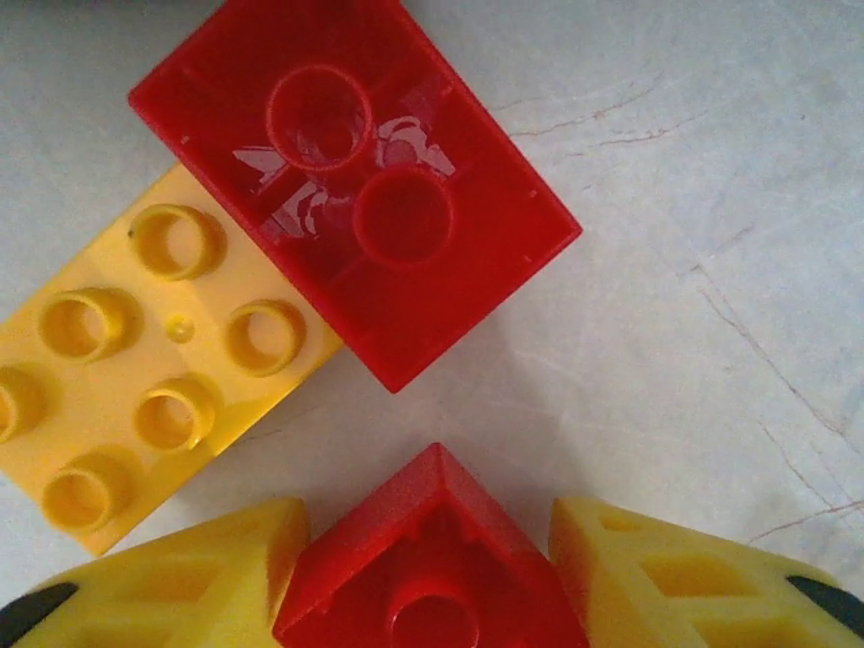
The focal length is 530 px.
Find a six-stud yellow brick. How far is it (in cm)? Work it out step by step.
Pixel: (169, 334)
Endpoints: (56, 277), (216, 454)
Size in pixels = sqrt((216 - 56)^2 + (454 - 277)^2) = 239 px
True size: about 3.1 cm
Distance from the camera = focal length * true size / size in pixels = 530 * 3.1 / 239 = 6.9 cm
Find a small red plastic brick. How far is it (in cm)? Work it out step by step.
Pixel: (319, 115)
Endpoints: (260, 248), (454, 71)
Size in pixels = sqrt((454 - 260)^2 + (248 - 71)^2) = 263 px
True size: about 3.1 cm
Distance from the camera = focal length * true size / size in pixels = 530 * 3.1 / 263 = 6.2 cm
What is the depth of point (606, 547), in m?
0.071
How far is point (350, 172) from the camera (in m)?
0.065
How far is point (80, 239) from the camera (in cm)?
8.5
